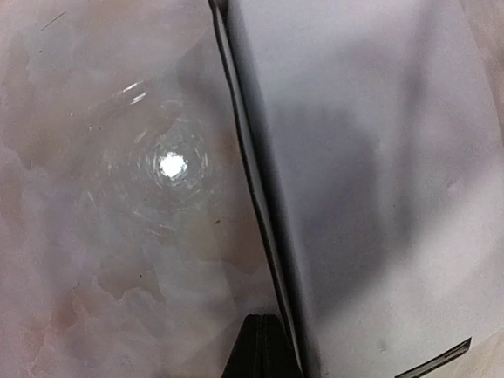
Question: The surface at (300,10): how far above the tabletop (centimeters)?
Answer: 2.7

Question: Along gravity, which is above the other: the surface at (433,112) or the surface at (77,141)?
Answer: surface at (433,112)

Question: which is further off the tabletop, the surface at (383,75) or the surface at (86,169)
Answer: surface at (383,75)

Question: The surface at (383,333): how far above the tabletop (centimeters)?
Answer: 2.7

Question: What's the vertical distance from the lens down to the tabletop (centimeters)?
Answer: 9.7

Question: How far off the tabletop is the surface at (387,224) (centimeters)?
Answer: 2.7

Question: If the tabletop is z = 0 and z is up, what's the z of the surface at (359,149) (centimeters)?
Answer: 2.7

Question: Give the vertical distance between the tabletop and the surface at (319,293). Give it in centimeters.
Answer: 2.7

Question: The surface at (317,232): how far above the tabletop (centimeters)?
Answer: 2.7

